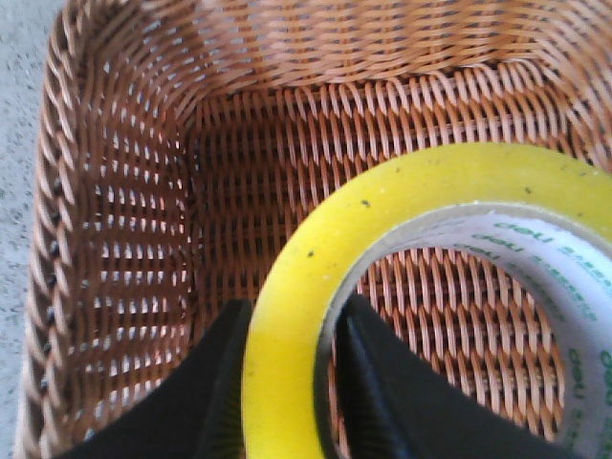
Along the viewing direction, how far away is the roll at <316, 288> in inches?
3.6 inches
Depth check: which is nearer the camera, the spot at pixel <100, 435> or the basket floor at <258, 163>?
the spot at pixel <100, 435>
Which of these two is further from the camera: the spot at pixel <324, 13>, the spot at pixel <311, 402>?
the spot at pixel <324, 13>
What's the distance to the spot at pixel <214, 203> from the camera position in inches?
8.5 inches
How far apart are the basket floor at <258, 163> and the spot at pixel <214, 203> in real space, point to point in inches?
1.1 inches
